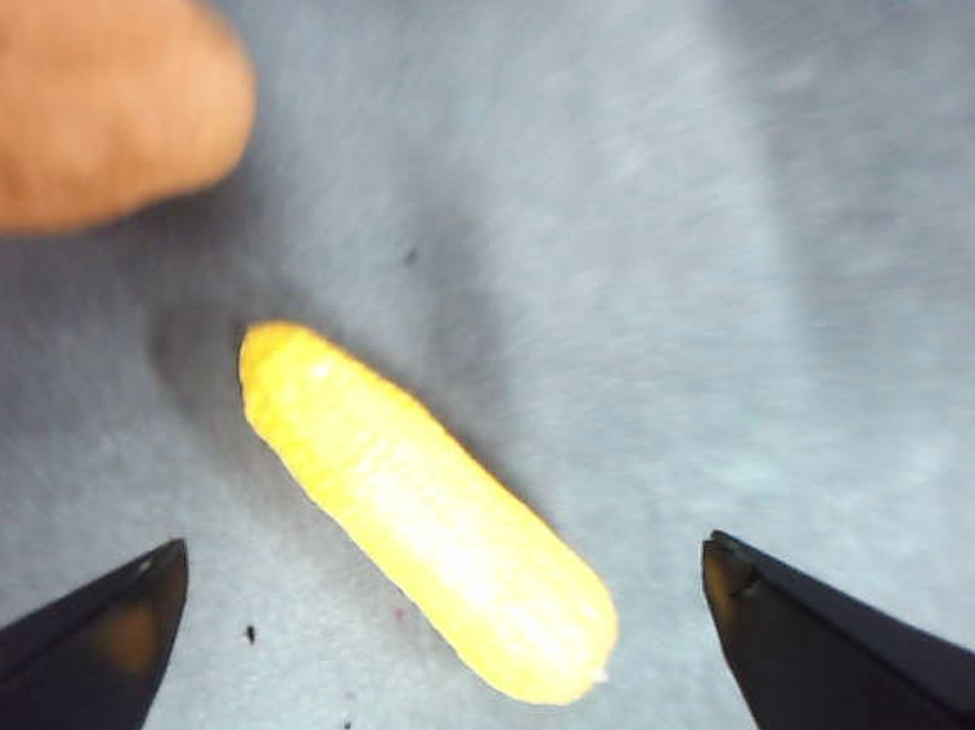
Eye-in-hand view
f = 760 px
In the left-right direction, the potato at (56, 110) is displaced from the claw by 8.4 cm left.
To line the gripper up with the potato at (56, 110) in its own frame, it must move 7.3 cm up.
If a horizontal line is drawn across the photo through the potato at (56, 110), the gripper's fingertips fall below it.
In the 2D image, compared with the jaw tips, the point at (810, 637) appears lower.
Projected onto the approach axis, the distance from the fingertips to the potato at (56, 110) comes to 6.1 cm.
